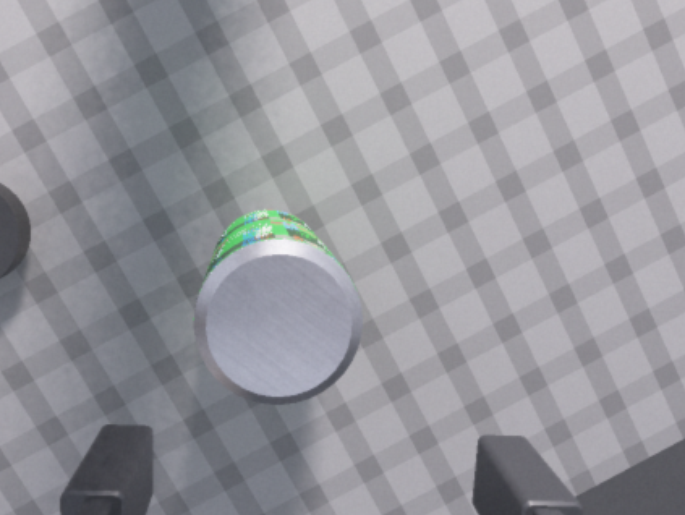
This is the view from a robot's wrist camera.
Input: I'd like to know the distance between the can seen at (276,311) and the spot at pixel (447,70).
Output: The 3D distance between the can seen at (276,311) and the spot at pixel (447,70) comes to 18.2 cm.
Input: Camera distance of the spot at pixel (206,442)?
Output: The z-distance from the camera to the spot at pixel (206,442) is 36.9 cm.
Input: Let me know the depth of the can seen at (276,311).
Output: The can seen at (276,311) sits 22.8 cm from the camera.
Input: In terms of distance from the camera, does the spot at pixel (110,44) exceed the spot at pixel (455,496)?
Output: no
